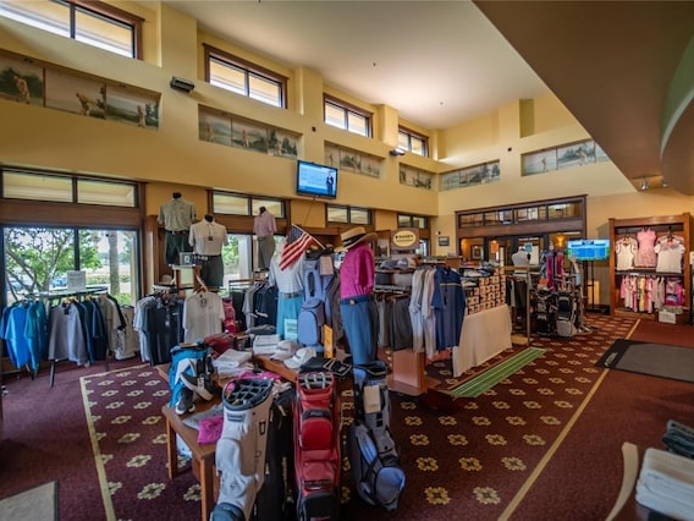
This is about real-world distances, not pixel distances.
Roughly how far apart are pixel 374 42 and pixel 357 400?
7.09 metres

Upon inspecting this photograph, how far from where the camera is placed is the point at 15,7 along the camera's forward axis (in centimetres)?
473

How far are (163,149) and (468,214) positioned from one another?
351 inches

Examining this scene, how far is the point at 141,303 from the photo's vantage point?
4235 millimetres

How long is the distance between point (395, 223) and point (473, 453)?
8.33 meters

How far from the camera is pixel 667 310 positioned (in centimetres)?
695

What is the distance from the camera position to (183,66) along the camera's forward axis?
19.4ft

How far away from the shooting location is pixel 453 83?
332 inches

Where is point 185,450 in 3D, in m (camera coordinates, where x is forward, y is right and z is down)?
(2.38, -1.18, 1.38)

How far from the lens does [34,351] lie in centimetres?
413

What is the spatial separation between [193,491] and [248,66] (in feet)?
25.2

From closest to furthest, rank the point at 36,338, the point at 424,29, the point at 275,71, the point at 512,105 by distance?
1. the point at 36,338
2. the point at 424,29
3. the point at 275,71
4. the point at 512,105

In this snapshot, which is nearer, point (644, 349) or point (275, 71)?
point (644, 349)

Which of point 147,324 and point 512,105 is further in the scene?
point 512,105

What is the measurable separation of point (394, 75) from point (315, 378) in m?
8.14

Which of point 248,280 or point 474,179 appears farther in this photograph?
point 474,179

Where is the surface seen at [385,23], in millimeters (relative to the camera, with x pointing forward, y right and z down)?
(6101, 727, -4442)

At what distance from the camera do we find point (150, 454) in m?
2.61

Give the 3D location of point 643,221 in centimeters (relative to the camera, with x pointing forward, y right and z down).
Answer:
(741, 683, -89)

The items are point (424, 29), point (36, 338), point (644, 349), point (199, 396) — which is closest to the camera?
point (199, 396)

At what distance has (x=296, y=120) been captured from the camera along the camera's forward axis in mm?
7510

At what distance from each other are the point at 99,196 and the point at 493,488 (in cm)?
647

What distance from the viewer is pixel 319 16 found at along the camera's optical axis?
5896mm
